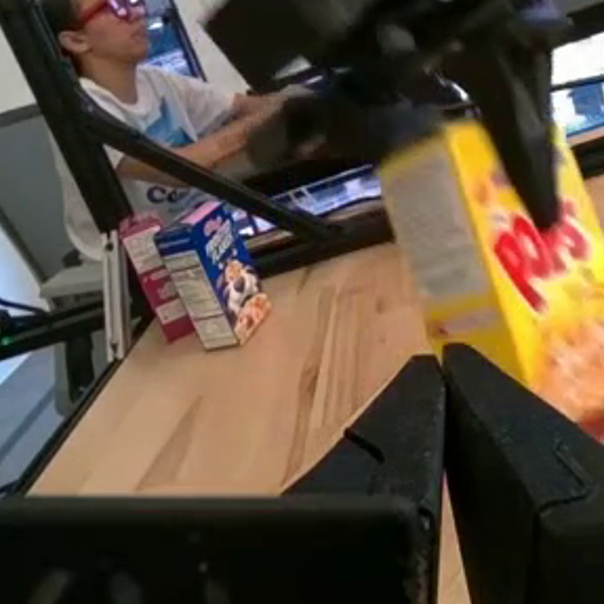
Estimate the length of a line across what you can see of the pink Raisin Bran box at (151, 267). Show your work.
Actual span ≈ 13.2 cm
Endpoints: (135, 218), (176, 340)
Span in the image = √((176 - 135)² + (340 - 218)²) = 129 px
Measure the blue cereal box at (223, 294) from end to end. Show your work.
Actual span ≈ 12.9 cm
Endpoints: (185, 215), (245, 339)
Span in the image = √((245 - 185)² + (339 - 215)²) = 138 px
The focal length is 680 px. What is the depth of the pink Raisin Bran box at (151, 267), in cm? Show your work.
Distance = focal length · actual span / span in the image = 680 · 13.2 / 129 = 69.6 cm
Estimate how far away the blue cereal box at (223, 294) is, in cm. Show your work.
Distance = focal length · actual span / span in the image = 680 · 12.9 / 138 = 63.6 cm
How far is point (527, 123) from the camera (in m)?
0.25
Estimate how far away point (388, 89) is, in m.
0.28
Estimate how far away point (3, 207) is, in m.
1.48
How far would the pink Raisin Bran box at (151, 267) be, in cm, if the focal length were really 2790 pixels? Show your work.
Distance = focal length · actual span / span in the image = 2790 · 13.2 / 129 = 285.5 cm
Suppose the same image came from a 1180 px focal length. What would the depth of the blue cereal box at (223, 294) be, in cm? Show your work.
Distance = focal length · actual span / span in the image = 1180 · 12.9 / 138 = 110.3 cm
